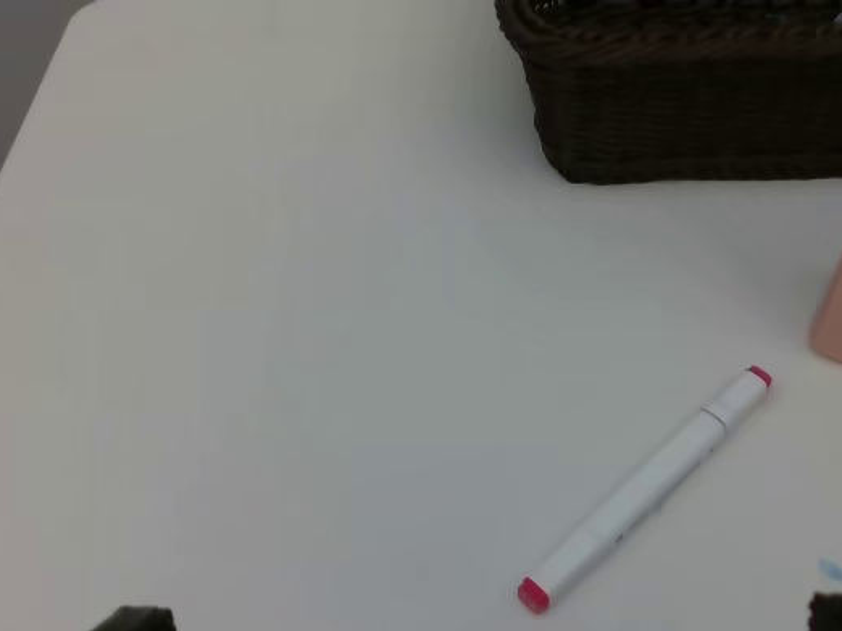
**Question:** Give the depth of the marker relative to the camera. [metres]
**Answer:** around 0.383 m

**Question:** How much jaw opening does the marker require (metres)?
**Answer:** around 0.015 m

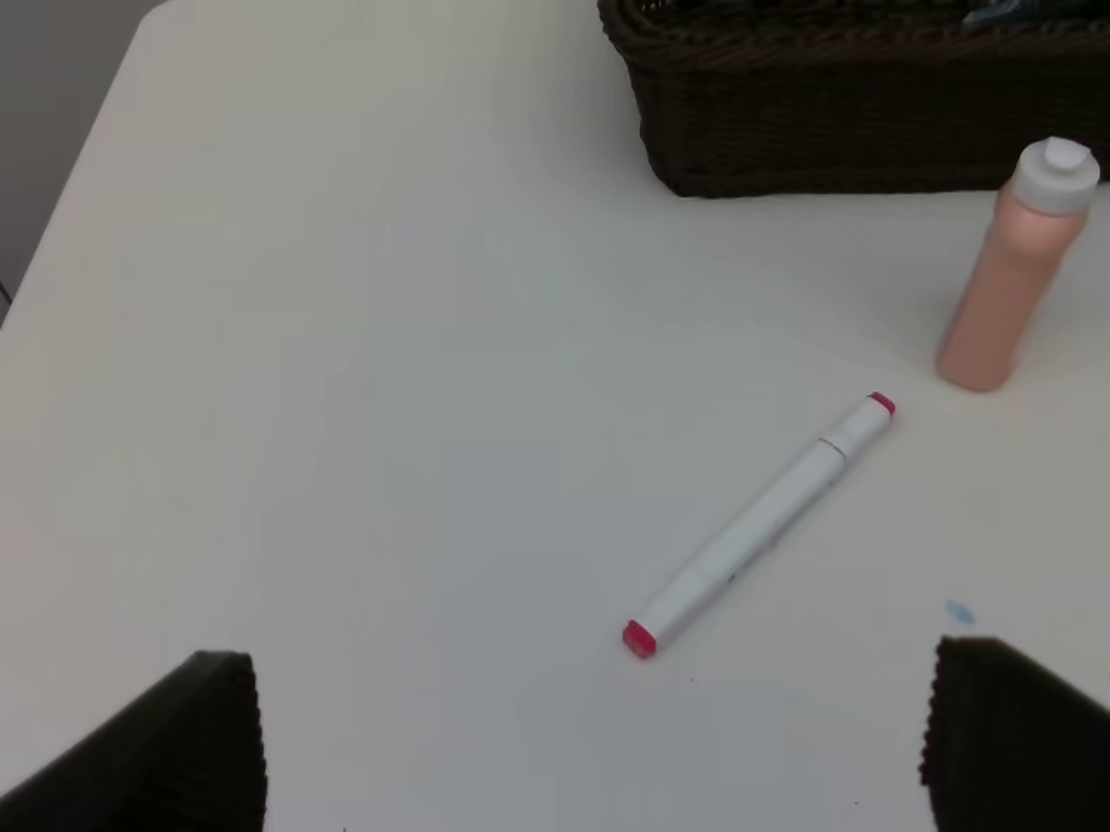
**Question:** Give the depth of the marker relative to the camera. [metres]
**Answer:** around 0.384 m

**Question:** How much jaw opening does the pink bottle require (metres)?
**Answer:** around 0.027 m

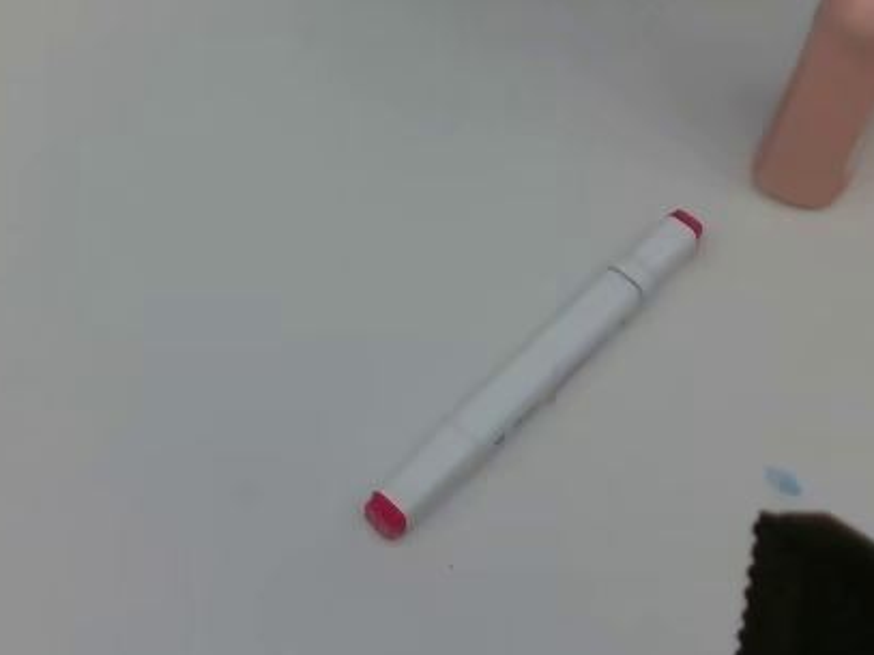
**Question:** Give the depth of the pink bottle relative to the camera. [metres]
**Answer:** around 0.374 m

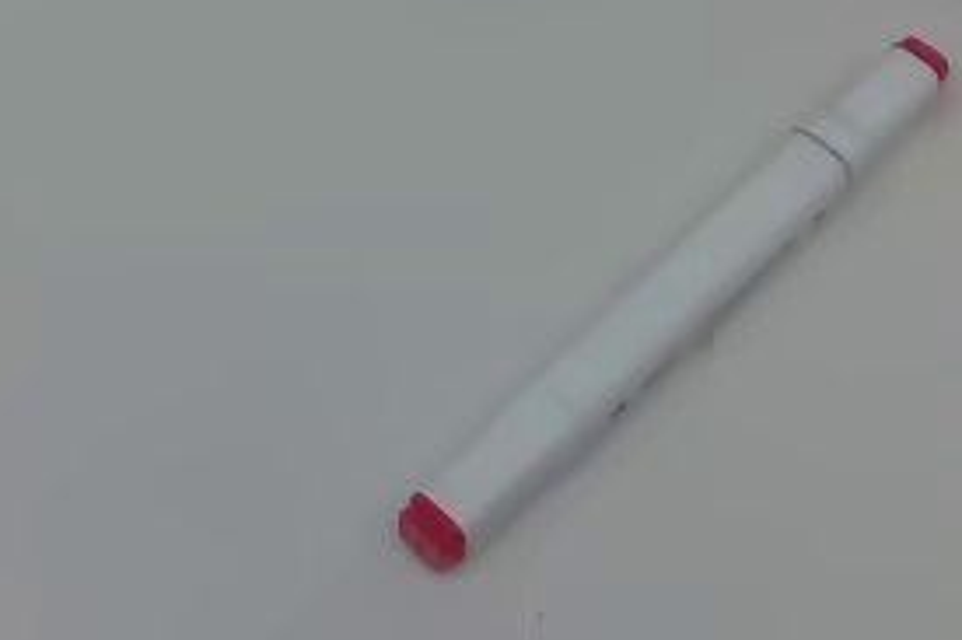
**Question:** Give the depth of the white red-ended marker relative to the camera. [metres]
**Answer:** around 0.384 m

